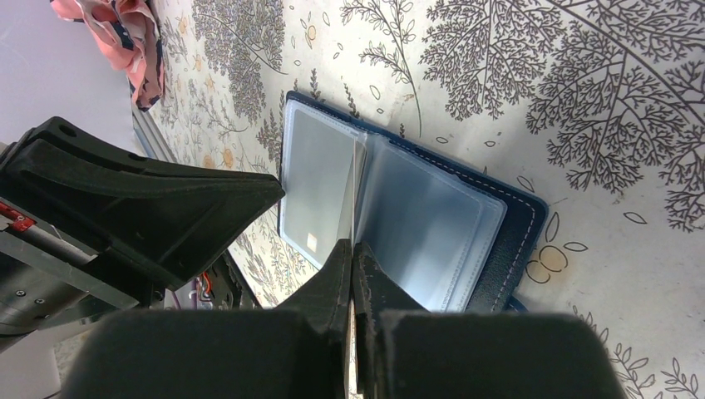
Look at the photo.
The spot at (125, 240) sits 0.182m from the camera.
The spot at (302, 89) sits 0.213m from the camera.
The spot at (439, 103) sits 0.145m from the camera.
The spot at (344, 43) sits 0.178m from the camera.
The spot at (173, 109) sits 0.410m from the camera.
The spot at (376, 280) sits 0.097m from the camera.
